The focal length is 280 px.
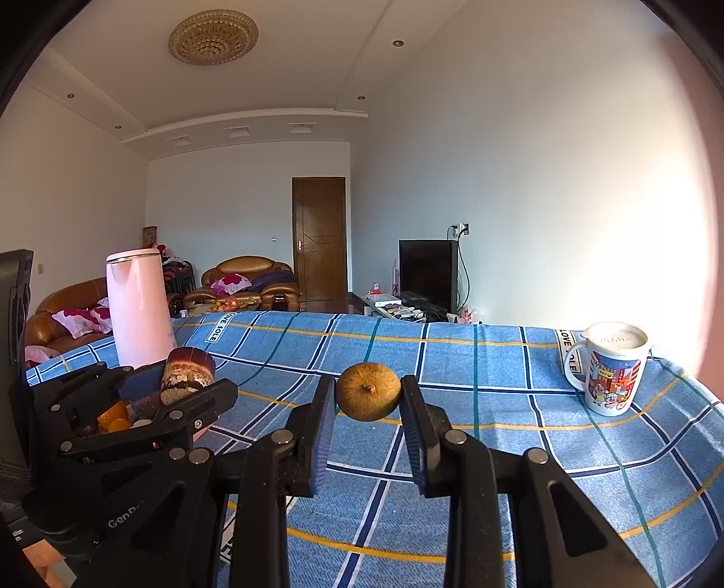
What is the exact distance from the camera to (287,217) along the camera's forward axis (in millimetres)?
4153

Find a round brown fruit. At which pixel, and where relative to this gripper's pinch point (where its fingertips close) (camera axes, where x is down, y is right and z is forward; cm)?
(369, 397), offset (-0.3, 0.0, -2.4)

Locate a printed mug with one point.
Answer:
[611, 371]

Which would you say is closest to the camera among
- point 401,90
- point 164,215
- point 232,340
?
point 232,340

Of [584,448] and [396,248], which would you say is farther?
[396,248]

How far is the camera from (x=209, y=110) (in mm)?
2492

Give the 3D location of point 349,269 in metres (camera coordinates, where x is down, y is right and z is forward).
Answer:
(-0.717, -0.269, 4.678)

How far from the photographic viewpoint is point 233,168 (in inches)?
144.61

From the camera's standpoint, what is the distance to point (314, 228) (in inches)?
171.38

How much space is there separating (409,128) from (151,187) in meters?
4.14

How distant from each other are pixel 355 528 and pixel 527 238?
1379 mm

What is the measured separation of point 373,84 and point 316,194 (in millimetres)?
2171

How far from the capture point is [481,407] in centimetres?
29.7

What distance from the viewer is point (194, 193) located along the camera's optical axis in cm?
354.8

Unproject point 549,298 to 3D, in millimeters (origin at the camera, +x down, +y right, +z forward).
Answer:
(-61, 843, 1072)

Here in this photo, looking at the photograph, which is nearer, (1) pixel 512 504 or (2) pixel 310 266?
(1) pixel 512 504

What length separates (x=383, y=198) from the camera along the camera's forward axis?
9.766ft

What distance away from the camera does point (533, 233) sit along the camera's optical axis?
1.12m

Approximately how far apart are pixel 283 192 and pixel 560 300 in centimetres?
416.8
